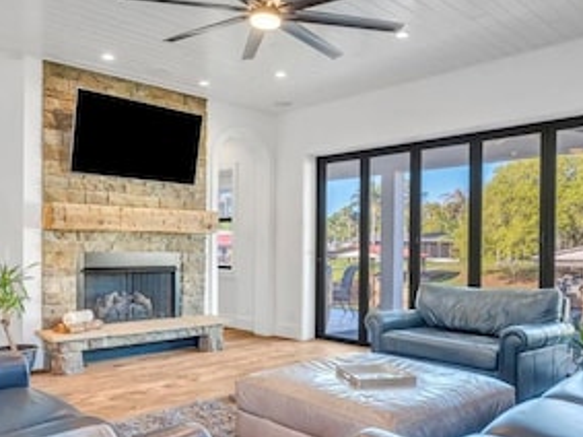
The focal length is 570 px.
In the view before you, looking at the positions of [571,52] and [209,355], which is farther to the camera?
[209,355]

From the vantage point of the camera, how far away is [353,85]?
6214 millimetres

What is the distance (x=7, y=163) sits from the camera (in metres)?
5.47

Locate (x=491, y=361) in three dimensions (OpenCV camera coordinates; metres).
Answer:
(1.36, 0.98, 3.79)

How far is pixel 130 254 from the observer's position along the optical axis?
6.13 m

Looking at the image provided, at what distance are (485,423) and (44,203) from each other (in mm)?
4417

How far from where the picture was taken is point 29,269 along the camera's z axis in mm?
5307

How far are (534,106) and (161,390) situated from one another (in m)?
4.00

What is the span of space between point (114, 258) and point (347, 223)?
2709 mm

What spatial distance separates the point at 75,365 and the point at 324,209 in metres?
3.43

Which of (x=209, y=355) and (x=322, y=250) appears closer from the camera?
(x=209, y=355)

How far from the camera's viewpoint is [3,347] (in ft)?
17.1

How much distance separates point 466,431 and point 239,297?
5.36m

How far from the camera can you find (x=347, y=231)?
685cm

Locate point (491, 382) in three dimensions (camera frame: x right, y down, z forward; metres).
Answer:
(1.08, 0.89, 3.01)

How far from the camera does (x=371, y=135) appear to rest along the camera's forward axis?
6390 mm

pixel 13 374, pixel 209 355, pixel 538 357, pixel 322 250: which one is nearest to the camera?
pixel 13 374

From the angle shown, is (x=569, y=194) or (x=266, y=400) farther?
(x=569, y=194)

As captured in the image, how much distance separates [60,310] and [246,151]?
3343 mm

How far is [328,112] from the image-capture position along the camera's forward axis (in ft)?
22.6

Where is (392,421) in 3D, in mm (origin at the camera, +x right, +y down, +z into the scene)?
(439, 888, 2421)

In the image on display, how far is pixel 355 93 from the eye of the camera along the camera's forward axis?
258 inches

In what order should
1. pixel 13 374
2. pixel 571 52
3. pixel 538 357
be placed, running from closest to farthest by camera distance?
pixel 13 374, pixel 538 357, pixel 571 52
